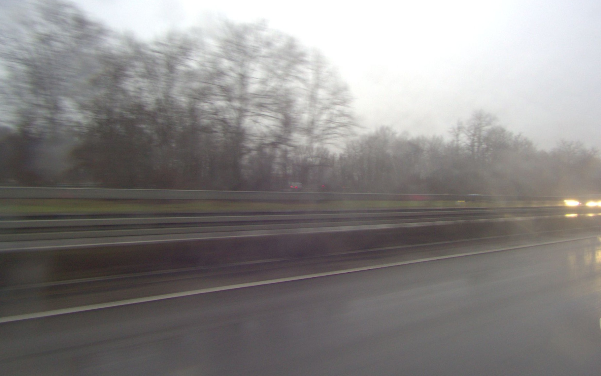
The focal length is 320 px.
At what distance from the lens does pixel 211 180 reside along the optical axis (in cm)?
671

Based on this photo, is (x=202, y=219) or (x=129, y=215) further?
(x=202, y=219)

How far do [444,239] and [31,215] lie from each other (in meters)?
9.56

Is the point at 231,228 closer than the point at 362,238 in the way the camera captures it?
Yes

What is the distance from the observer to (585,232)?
39.1 feet

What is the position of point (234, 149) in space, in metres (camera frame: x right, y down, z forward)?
(-6.64, -3.78, 32.86)

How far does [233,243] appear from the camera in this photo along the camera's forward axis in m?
6.90

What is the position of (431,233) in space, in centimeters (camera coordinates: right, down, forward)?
(387, 128, 957)

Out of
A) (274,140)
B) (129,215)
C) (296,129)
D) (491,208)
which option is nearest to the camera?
(129,215)

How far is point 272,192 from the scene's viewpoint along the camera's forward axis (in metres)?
7.57

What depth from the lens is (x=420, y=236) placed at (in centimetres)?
900

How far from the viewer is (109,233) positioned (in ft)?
18.7

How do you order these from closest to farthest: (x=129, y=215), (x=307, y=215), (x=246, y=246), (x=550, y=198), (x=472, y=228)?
(x=129, y=215) → (x=246, y=246) → (x=307, y=215) → (x=472, y=228) → (x=550, y=198)

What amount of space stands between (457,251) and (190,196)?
631 centimetres

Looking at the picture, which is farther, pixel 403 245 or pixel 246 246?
pixel 403 245

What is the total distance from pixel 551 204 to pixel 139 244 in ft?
58.9

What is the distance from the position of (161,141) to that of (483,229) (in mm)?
31468

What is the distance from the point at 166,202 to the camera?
648 cm

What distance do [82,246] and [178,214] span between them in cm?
184

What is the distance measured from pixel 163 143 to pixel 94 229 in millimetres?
30663

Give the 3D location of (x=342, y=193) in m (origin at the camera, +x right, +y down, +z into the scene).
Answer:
(1.10, 0.14, 8.56)

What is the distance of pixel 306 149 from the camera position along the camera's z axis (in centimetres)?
3644

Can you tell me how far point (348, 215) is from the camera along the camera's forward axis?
8467 mm
